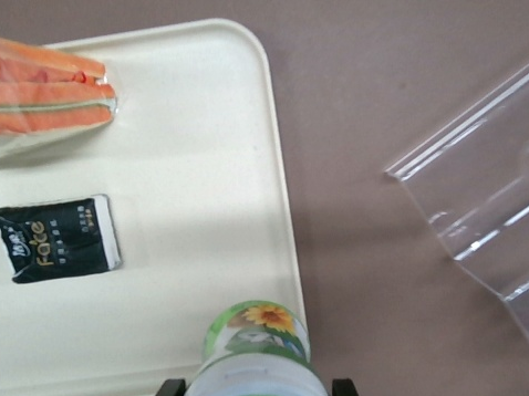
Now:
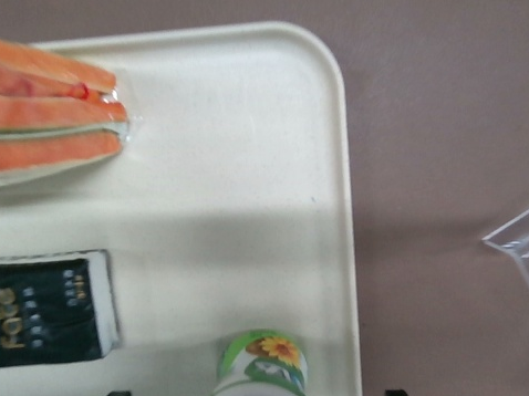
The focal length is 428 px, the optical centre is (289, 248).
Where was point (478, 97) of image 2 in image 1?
[371, 65]
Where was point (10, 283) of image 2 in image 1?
[40, 218]
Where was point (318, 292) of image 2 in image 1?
[264, 218]
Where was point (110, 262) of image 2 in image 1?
[110, 203]
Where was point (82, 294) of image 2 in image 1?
[91, 223]
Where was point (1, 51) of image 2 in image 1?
[27, 52]
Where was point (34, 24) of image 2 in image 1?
[43, 31]
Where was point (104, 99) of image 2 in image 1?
[98, 82]
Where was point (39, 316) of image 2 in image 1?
[62, 241]
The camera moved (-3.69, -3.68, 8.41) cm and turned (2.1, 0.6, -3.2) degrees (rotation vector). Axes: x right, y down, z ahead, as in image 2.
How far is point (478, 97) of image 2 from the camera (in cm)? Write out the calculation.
Match in image 1: (371, 65)
Lens distortion: small
With the camera's turn undone = (371, 65) rotated by (-2.1, -0.6, 3.2) degrees = (375, 88)
Parallax in x = 375 − 478 = -103 px
Pixels from centre = 375 − 289 = 86 px
Depth = (focal length × move right − pixels from centre × move ahead) ÷ parallax = (428 × (-3.69) − 86 × 8.41) ÷ (-103) = (-1579.32 − 723.26) ÷ (-103) = -2302.58 ÷ (-103) = 22.4 cm
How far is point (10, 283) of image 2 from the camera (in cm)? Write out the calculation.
Match in image 1: (40, 218)
Lens distortion: small
With the camera's turn undone = (40, 218) rotated by (-2.1, -0.6, 3.2) degrees = (36, 220)
Parallax in y = 220 − 283 = -63 px
Pixels from centre = 220 − 248 = -28 px
Depth = (focal length × move down − pixels from centre × move ahead) ÷ parallax = (428 × (-3.68) − (-28) × 8.41) ÷ (-63) = (-1575.04 − (-235.48)) ÷ (-63) = -1339.56 ÷ (-63) = 21.3 cm
